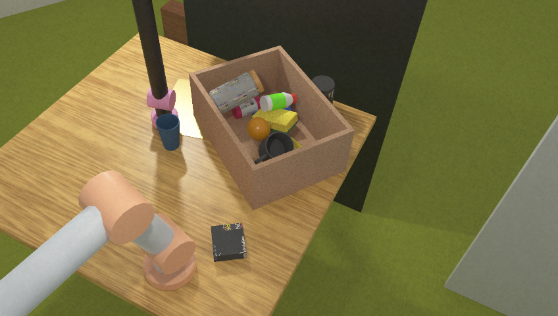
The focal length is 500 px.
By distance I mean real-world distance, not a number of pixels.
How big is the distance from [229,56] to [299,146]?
83.6 centimetres

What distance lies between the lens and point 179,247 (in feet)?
3.528

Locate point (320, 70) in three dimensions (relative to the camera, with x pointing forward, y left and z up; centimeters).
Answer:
(192.6, -16.3, 34.2)

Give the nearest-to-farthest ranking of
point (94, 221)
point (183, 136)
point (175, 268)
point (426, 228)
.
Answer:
1. point (94, 221)
2. point (175, 268)
3. point (183, 136)
4. point (426, 228)

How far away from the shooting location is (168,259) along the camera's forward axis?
1067mm

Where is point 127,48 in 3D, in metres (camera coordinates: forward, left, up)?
(1.743, 0.532, 0.386)

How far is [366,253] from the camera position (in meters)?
2.282

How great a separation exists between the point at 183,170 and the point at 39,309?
112.2cm

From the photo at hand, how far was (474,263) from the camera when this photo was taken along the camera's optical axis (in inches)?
78.02

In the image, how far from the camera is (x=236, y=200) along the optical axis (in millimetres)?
1346

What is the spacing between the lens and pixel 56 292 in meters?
2.088

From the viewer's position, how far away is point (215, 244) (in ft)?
4.012

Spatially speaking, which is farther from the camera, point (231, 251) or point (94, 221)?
point (231, 251)

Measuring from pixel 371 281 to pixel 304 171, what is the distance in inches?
42.13

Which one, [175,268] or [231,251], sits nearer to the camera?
[175,268]

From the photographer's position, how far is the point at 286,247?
1.260 m

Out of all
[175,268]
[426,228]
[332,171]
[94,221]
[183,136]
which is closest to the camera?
[94,221]

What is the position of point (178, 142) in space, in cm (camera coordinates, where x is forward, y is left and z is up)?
(144.3, 29.2, 4.5)

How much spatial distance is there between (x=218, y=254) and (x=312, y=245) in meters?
1.146

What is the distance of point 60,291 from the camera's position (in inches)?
82.30

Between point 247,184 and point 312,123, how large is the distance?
0.317 metres

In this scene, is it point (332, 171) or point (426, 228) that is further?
point (426, 228)

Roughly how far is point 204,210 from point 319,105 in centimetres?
43.3
